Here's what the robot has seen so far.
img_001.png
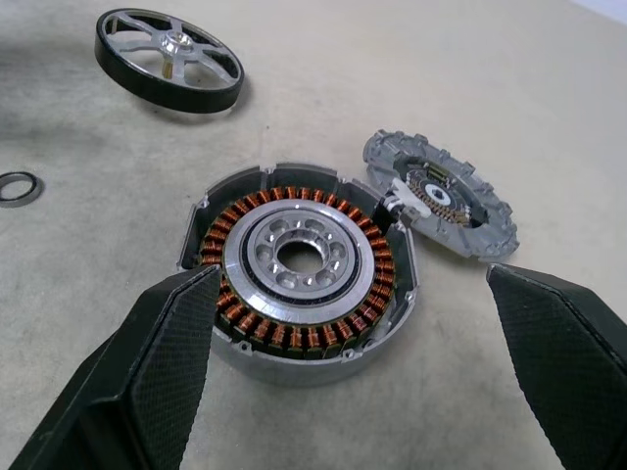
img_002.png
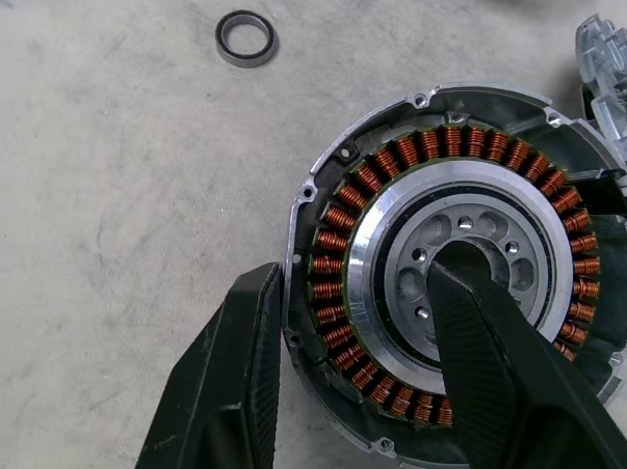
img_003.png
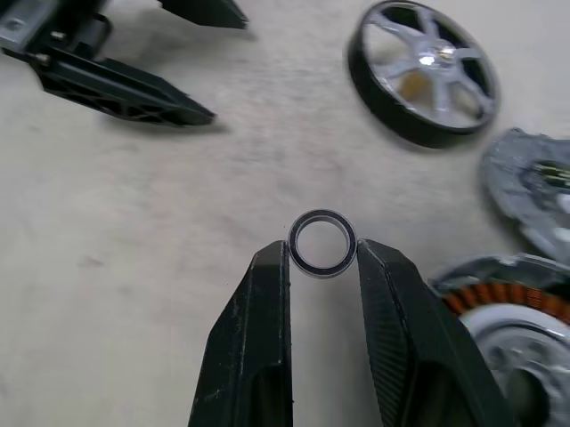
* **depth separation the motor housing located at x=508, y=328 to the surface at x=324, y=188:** 48 millimetres
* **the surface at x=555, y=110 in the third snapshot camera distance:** 194 millimetres
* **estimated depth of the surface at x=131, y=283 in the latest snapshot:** 144 millimetres
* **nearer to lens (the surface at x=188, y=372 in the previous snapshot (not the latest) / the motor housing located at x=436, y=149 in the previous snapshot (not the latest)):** The surface at x=188, y=372 in the previous snapshot (not the latest)
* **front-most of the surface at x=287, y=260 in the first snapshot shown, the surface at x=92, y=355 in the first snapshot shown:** The surface at x=92, y=355 in the first snapshot shown
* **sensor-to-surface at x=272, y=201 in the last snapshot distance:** 163 millimetres
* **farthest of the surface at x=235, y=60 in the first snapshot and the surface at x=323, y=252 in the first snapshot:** The surface at x=235, y=60 in the first snapshot
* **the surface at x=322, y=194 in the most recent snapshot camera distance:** 165 millimetres
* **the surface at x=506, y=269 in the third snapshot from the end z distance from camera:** 93 millimetres
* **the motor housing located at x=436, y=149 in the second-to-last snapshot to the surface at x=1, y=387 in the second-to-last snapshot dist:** 133 millimetres
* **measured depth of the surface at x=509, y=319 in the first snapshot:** 90 millimetres
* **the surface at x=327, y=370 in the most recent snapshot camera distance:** 114 millimetres
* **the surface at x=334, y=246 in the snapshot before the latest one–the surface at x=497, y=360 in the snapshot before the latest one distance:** 50 millimetres
